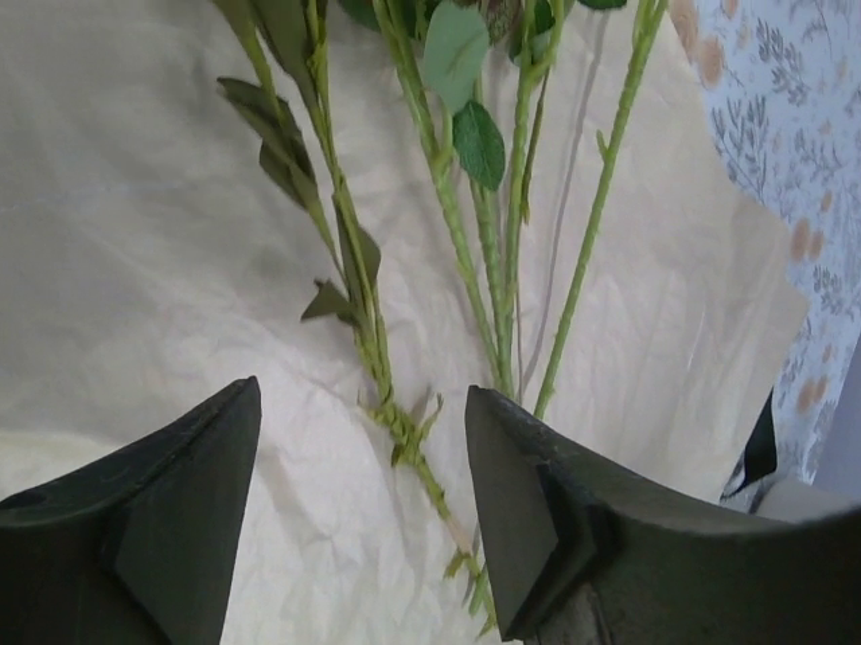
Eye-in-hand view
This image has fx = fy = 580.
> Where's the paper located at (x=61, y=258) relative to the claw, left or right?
My answer: left.
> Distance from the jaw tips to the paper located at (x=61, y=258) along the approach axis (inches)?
1.5 in along the approach axis.
